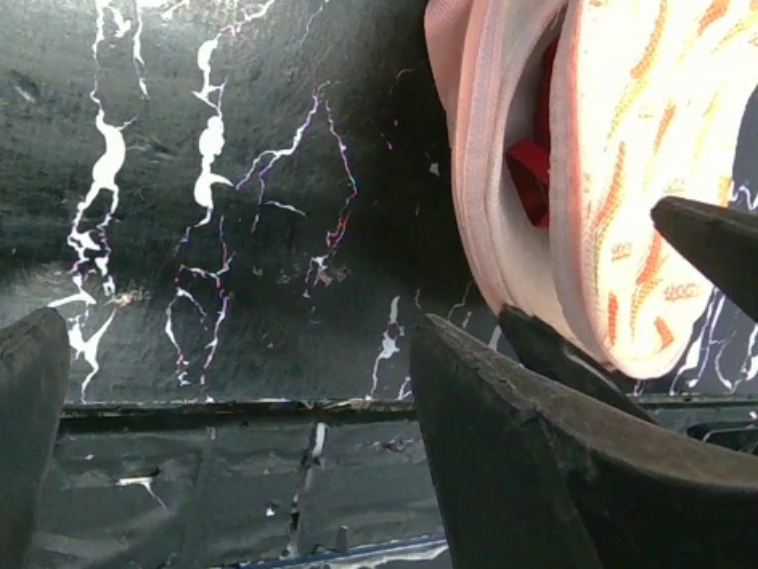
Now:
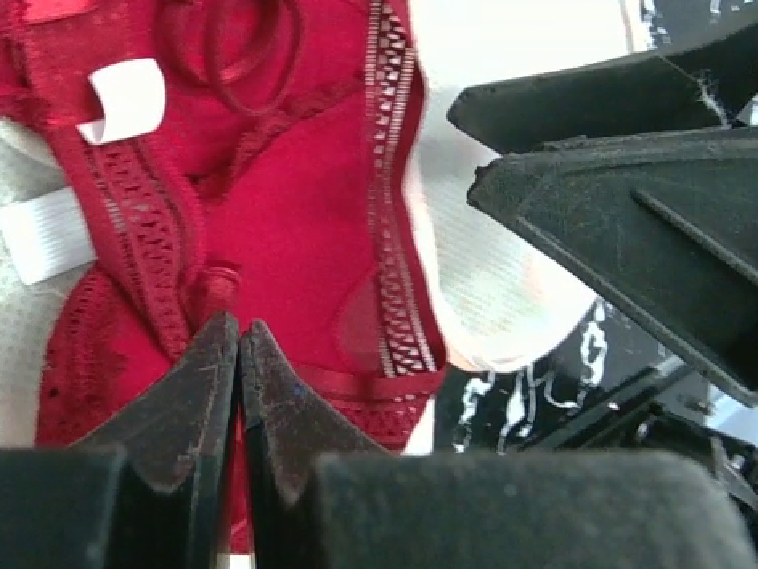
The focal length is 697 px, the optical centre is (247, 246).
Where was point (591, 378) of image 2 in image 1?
[747, 371]
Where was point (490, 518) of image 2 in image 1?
on the gripper
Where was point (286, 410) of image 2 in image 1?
on the gripper
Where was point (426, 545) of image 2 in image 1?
on the gripper
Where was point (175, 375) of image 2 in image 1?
on the gripper
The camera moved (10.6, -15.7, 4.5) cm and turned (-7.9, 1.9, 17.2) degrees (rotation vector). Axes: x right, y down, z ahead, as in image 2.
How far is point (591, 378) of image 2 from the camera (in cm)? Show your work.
Match in image 1: (747, 371)
Lens distortion: too large to triangulate
Depth ≈ 41.3 cm
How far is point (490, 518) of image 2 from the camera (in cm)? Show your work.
Match in image 1: it moves with the camera, so can't triangulate
Depth ≈ 3.2 cm
